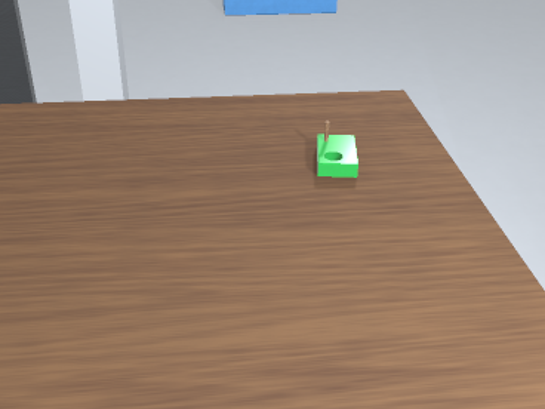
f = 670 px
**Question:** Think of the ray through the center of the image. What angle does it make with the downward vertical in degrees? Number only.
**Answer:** 57

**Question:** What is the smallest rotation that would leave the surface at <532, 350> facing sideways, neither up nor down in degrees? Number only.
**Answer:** 90

